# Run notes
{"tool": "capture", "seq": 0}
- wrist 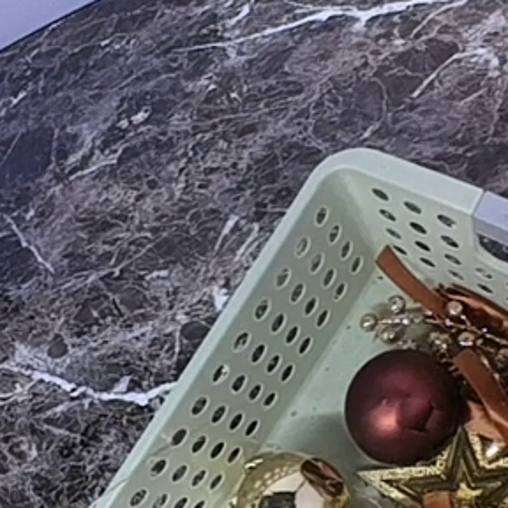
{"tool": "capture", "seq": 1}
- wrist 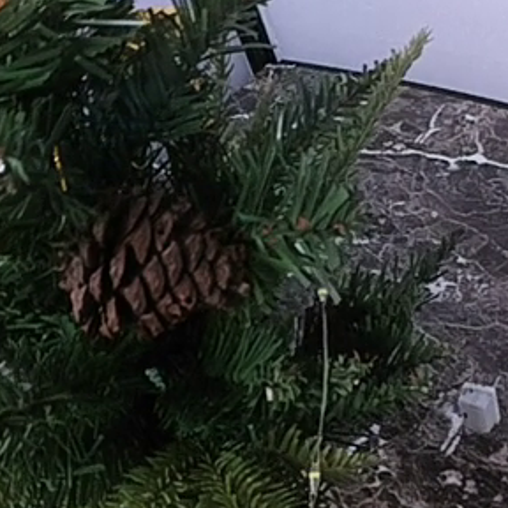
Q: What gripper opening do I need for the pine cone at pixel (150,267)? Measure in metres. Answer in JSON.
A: {"result_m": 0.041}
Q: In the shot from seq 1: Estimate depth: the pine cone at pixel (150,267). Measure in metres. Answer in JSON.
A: {"result_m": 0.137}
